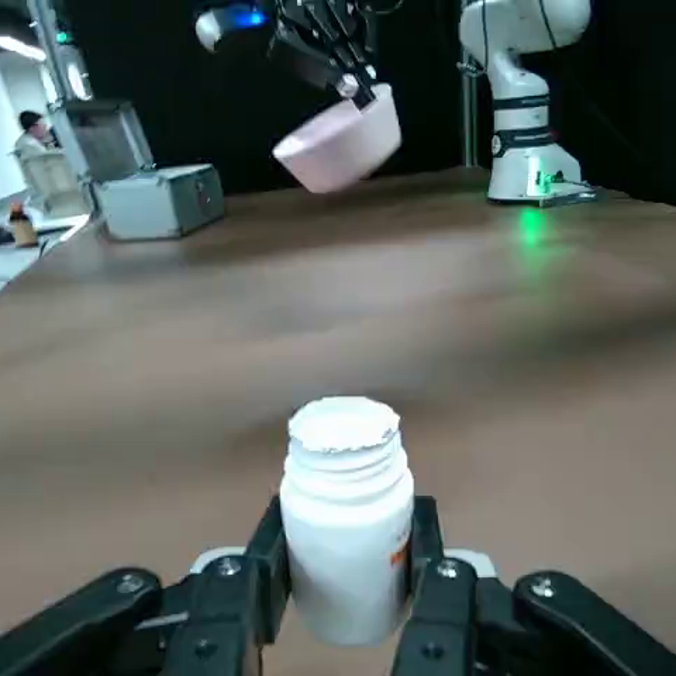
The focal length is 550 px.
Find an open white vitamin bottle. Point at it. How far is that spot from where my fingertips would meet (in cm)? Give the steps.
Where the fingertips would meet: at (355, 523), depth ≈ 15.6 cm
Open white vitamin bottle: at (347, 523), depth ≈ 12.2 cm
Ahead = object depth - fingertip depth = 12.2 - 15.6 = -3.4 cm
Right of the fingertips ≈ 0.0 cm
Down from the fingertips ≈ -1.1 cm
Straight-line distance = √(ahead² + right² + down²) = √((-3.4)² + 0.0² + (-1.1)²) = 3.6 cm
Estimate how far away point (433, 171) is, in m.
1.777
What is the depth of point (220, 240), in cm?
106.7
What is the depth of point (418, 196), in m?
1.329
